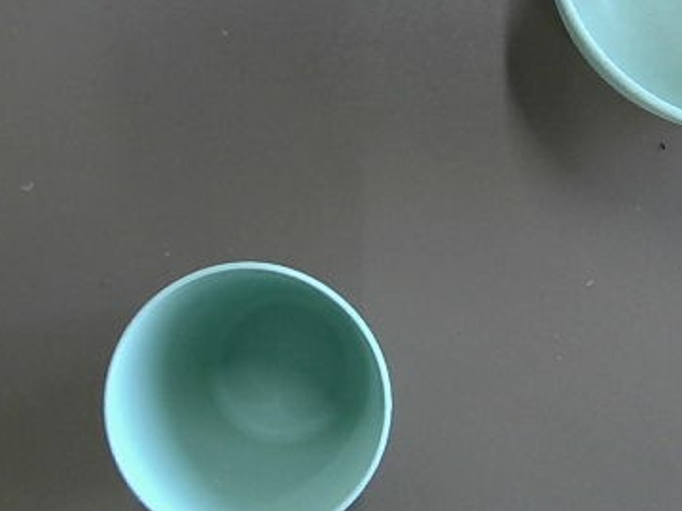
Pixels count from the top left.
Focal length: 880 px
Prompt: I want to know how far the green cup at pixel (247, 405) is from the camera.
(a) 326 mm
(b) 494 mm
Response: a

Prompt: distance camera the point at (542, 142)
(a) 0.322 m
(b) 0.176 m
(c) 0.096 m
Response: a

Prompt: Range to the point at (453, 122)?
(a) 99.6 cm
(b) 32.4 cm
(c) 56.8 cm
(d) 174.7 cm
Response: b

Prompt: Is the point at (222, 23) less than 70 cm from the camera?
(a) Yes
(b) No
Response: a

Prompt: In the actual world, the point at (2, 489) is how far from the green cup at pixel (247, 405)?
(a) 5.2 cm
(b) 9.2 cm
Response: b

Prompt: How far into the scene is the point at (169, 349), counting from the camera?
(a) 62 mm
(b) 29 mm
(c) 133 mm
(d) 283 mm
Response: d

